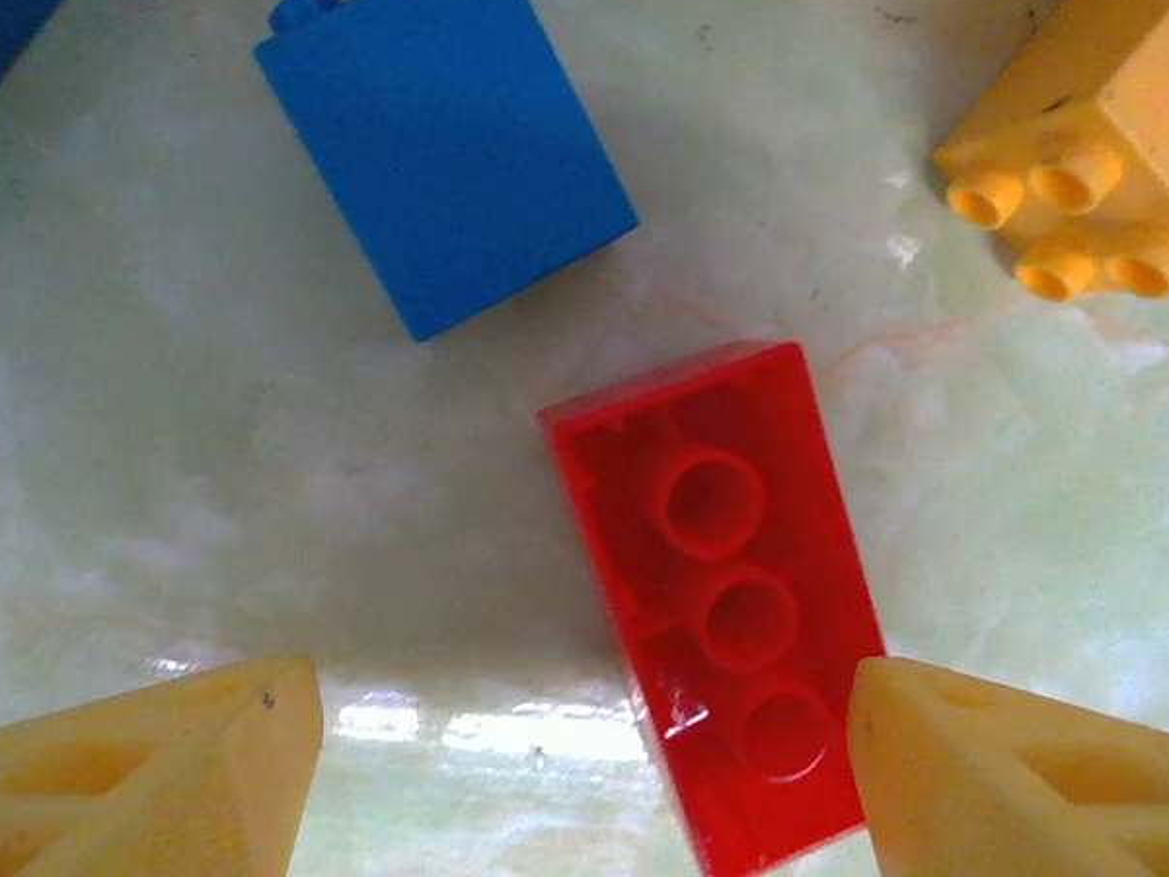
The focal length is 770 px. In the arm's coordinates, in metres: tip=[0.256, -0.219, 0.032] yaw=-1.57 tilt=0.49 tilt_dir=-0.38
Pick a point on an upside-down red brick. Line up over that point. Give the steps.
Upside-down red brick: pixel (721, 595)
Where the gripper would land: (559, 601)
Error right in the picture ~ 0.017 m
Error up in the picture ~ 0.007 m
Picture right, in the arm's axes = (cos(yaw), sin(yaw)) = (cos(-1.57), sin(-1.57)) = (0.001, -1.000)
Picture up, in the arm's axes = (-sin(yaw), cos(yaw)) = (1.000, 0.001)
Move = error right * picture right + error up * picture up = 0.017 * (0.001, -1.000) + 0.007 * (1.000, 0.001) = (0.007, -0.017) m
Target = tip + move = (0.256, -0.219) + (0.007, -0.017) = (0.263, -0.236) m
Length of the move = sqrt(0.007**2 + (-0.017)**2) = 0.018 m
Already lined up (within 0.02 m)? 0.018 < 0.02, so yes
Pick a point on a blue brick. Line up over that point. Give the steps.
Blue brick: pixel (449, 137)
Where the gripper would land: (559, 601)
Error right in the picture ~ -0.017 m
Error up in the picture ~ 0.062 m
Picture right, in the arm's axes = (cos(yaw), sin(yaw)) = (cos(-1.57), sin(-1.57)) = (0.001, -1.000)
Picture up, in the arm's axes = (-sin(yaw), cos(yaw)) = (1.000, 0.001)
Move = error right * picture right + error up * picture up = -0.017 * (0.001, -1.000) + 0.062 * (1.000, 0.001) = (0.062, 0.017) m
Target = tip + move = (0.256, -0.219) + (0.062, 0.017) = (0.318, -0.202) m
Length of the move = sqrt(0.062**2 + 0.017**2) = 0.064 m
Already lined up (within 0.02 m)? 0.064 >= 0.02, so no
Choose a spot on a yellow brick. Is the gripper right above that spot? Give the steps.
Yellow brick: pixel (1082, 127)
Where the gripper would land: (559, 601)
Error right in the picture ~ 0.057 m
Error up in the picture ~ 0.064 m
Picture right, in the arm's axes = (cos(yaw), sin(yaw)) = (cos(-1.57), sin(-1.57)) = (0.001, -1.000)
Picture up, in the arm's axes = (-sin(yaw), cos(yaw)) = (1.000, 0.001)
Move = error right * picture right + error up * picture up = 0.057 * (0.001, -1.000) + 0.064 * (1.000, 0.001) = (0.064, -0.057) m
Target = tip + move = (0.256, -0.219) + (0.064, -0.057) = (0.320, -0.276) m
Length of the move = sqrt(0.064**2 + (-0.057)**2) = 0.086 m
Lined up (within 0.02 m)? 0.086 >= 0.02, so no
